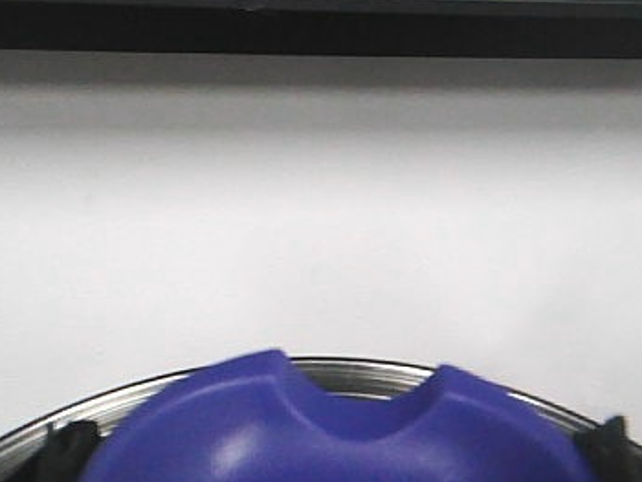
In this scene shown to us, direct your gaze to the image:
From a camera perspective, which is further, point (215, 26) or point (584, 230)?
point (584, 230)

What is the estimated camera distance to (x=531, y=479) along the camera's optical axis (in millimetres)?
101

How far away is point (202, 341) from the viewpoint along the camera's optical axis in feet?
1.424

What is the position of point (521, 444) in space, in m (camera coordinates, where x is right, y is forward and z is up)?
(0.023, 0.103, -0.023)

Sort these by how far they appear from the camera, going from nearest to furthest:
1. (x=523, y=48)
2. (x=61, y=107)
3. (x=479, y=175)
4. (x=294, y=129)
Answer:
(x=523, y=48), (x=61, y=107), (x=294, y=129), (x=479, y=175)

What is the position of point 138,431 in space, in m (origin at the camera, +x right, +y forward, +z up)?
(-0.020, 0.101, -0.021)

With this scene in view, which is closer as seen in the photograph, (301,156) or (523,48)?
(523,48)

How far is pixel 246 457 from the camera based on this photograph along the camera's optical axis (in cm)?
10.5

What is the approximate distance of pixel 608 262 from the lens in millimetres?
470

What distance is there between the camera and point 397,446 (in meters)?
0.106

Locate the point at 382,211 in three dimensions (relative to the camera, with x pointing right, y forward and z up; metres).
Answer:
(0.030, 0.432, 0.014)

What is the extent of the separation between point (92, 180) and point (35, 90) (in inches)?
1.74

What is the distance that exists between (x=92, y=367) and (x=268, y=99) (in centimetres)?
14.9

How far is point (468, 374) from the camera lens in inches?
4.34

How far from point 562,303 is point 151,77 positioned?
0.239m

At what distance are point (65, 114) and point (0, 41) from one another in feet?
0.255

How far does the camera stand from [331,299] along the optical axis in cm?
44.2

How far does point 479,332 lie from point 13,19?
275 mm

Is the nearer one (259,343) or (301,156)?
(301,156)

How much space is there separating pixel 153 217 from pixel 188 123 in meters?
0.045

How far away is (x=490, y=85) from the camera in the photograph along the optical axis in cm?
42.4

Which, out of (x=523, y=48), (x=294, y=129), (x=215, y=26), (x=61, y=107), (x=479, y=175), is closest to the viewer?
(x=215, y=26)

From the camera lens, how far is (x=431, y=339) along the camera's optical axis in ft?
1.516
